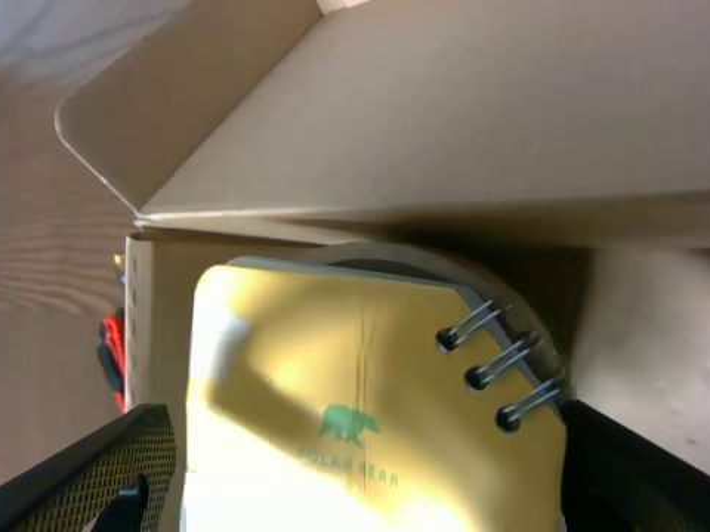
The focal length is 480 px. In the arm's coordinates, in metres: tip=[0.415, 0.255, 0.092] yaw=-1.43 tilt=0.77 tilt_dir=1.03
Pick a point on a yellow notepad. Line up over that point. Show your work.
Yellow notepad: pixel (345, 438)
Where the gripper would land: (358, 439)
Offset right in the image ≈ -0.001 m
Offset up in the image ≈ 0.001 m
Image right, in the arm's axes = (cos(yaw), sin(yaw)) = (cos(-1.43), sin(-1.43)) = (0.140, -0.990)
Image up, in the arm's axes = (-sin(yaw), cos(yaw)) = (0.990, 0.140)
Move = offset right × image right + offset up × image up = -0.001 × (0.140, -0.990) + 0.001 × (0.990, 0.140) = (0.001, 0.001) m
Goal = tip + move = (0.415, 0.255) + (0.001, 0.001) = (0.416, 0.256) m
Distance to move = √(0.001² + 0.001²) = 0.001 m
Already lined up (within 0.02 m)? 0.001 < 0.02, so yes
